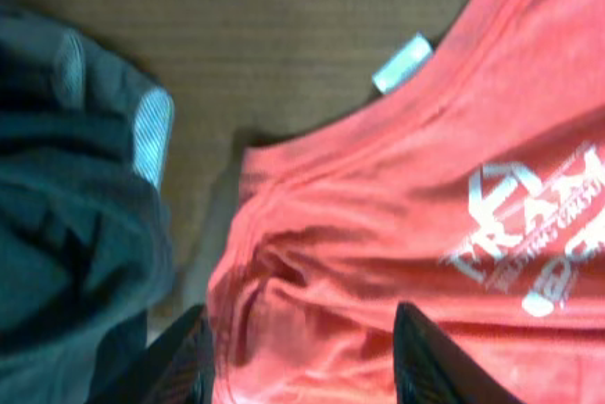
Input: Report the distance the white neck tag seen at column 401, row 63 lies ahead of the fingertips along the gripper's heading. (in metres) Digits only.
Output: 0.167
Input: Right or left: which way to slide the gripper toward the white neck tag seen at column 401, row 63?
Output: right
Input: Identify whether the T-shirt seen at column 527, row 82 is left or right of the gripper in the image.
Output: right
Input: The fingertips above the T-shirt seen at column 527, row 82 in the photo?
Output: no
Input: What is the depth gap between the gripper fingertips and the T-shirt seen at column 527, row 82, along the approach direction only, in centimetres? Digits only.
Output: 16.1
